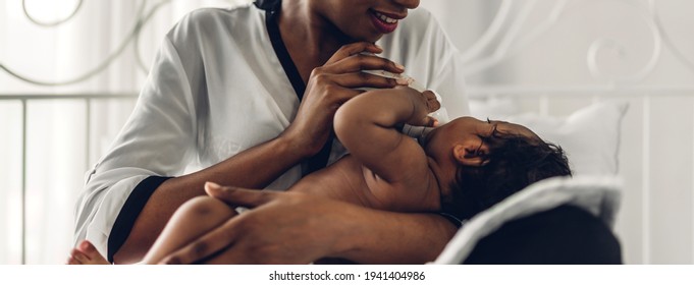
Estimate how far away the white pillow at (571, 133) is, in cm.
127.3
